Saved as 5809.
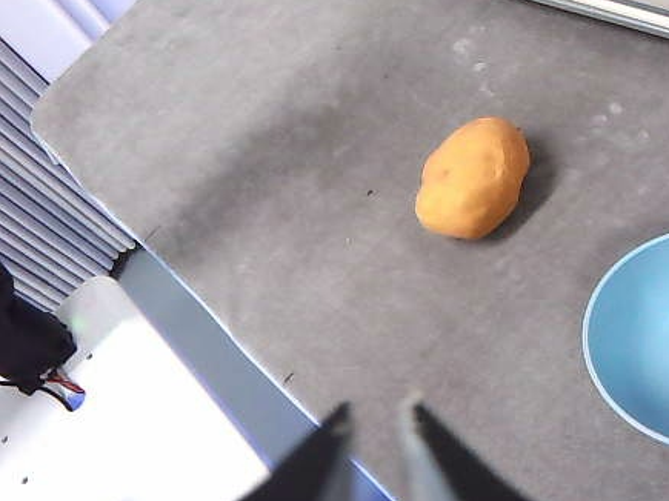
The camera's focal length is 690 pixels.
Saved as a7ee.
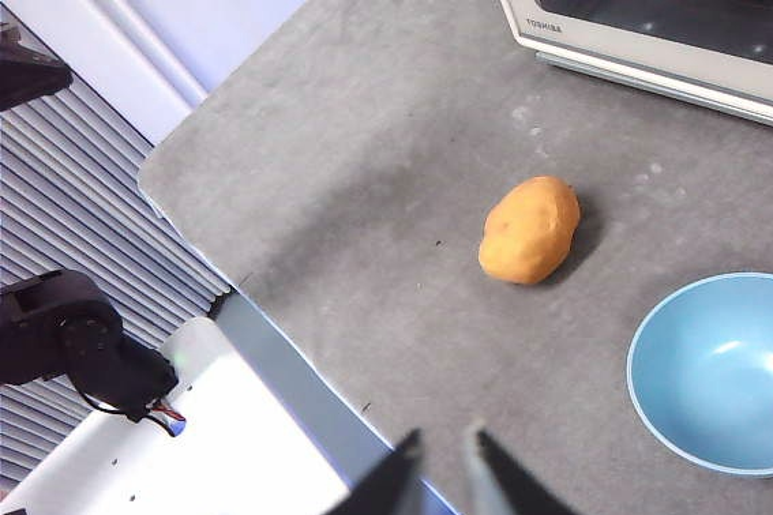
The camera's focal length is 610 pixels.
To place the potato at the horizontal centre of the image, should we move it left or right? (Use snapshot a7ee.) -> Left.
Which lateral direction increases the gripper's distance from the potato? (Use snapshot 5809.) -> Left.
